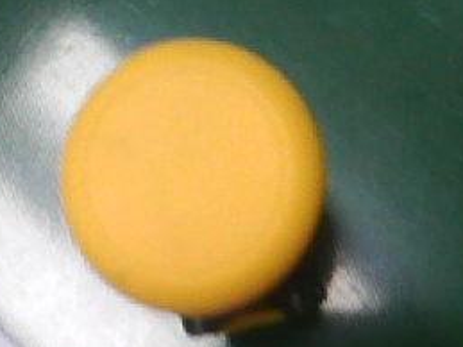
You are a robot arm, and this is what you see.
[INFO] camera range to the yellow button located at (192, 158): 90 mm
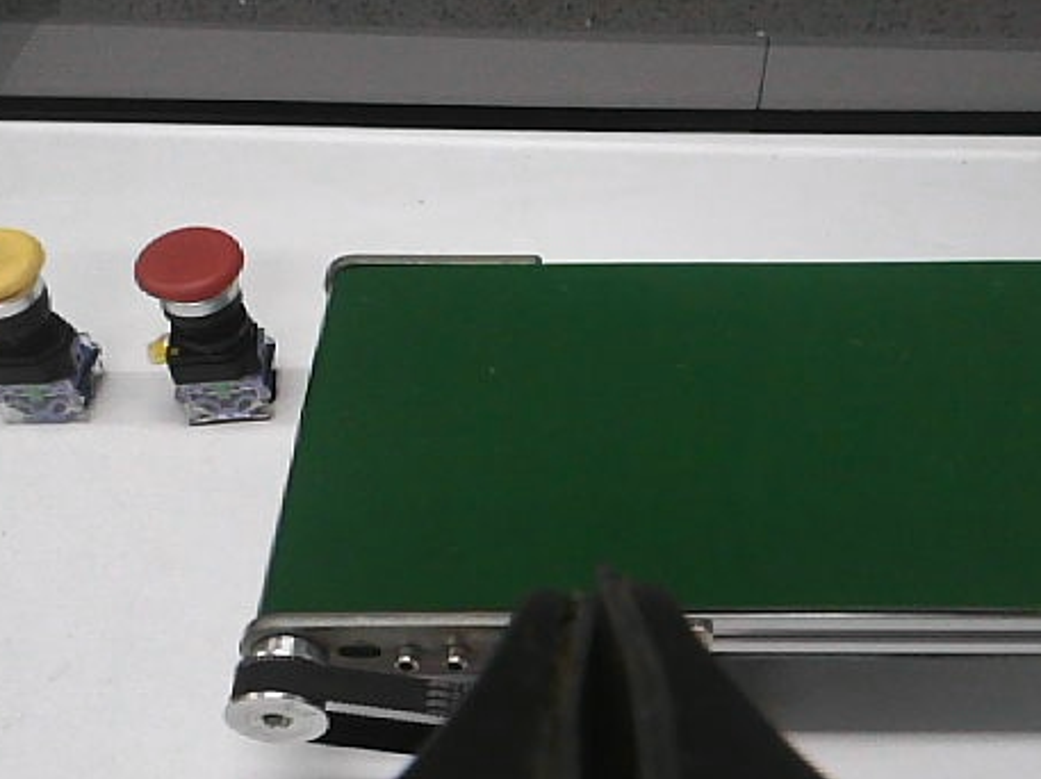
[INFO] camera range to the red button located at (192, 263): 408 mm
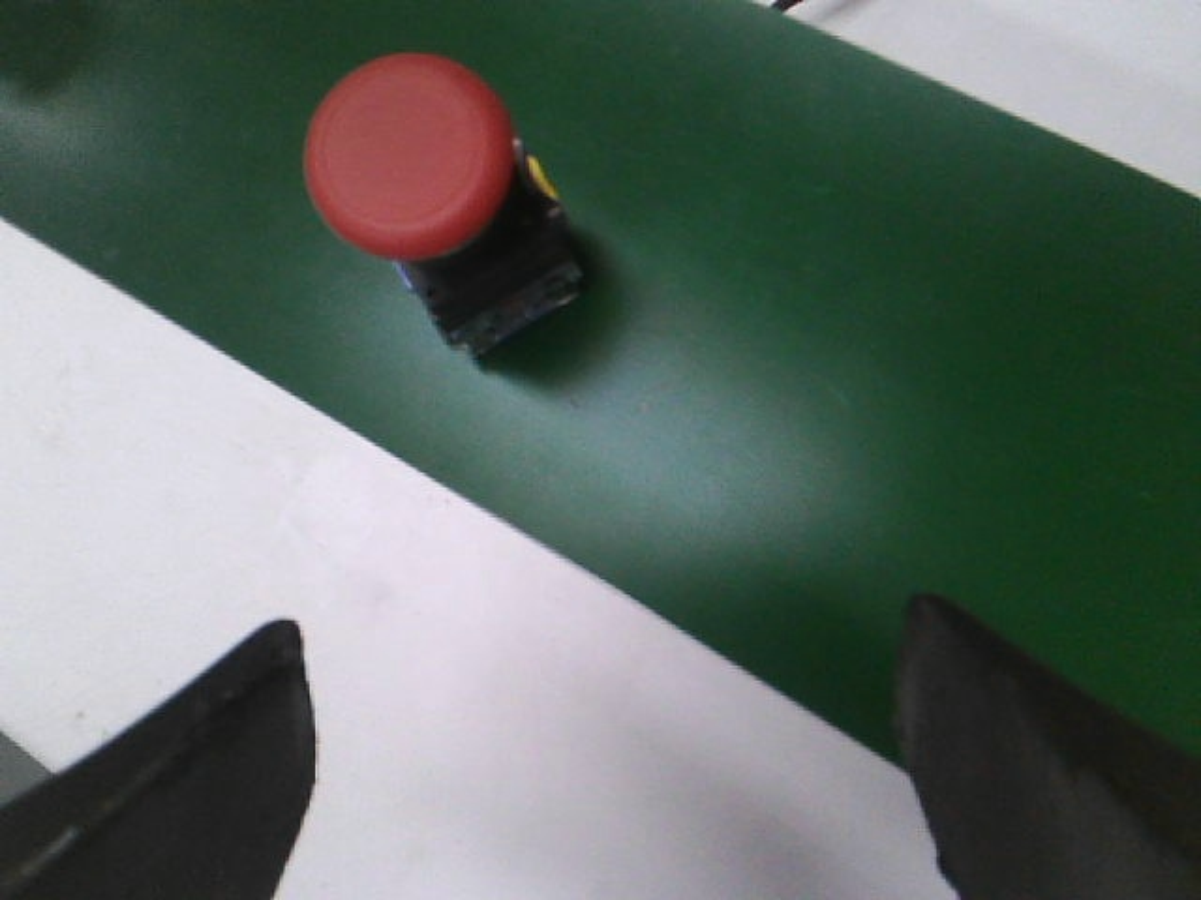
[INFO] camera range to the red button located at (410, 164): 153 mm
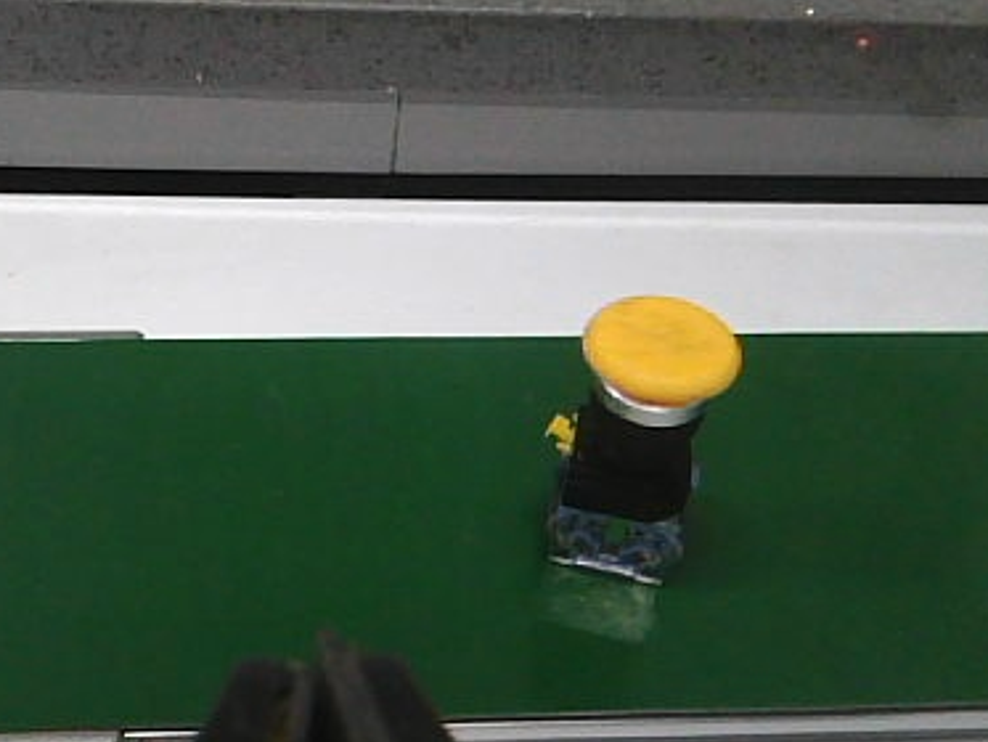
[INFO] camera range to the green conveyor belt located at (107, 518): 376 mm
